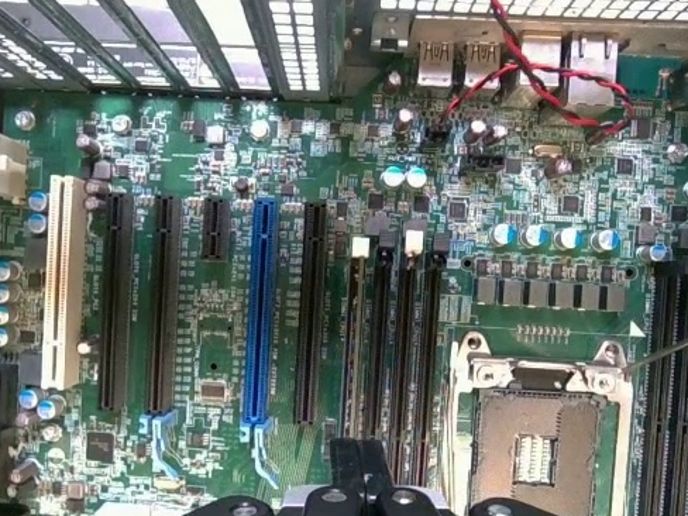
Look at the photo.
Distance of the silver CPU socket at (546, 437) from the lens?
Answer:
About 22.8 centimetres from the camera.
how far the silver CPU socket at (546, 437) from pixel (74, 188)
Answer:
About 21.6 centimetres.
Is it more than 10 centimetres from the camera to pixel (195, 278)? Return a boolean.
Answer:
True
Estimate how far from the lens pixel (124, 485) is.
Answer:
Approximately 22.6 centimetres.
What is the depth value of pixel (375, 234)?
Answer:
22.7 centimetres or so.
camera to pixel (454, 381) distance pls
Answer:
Estimated at 21.1 centimetres.
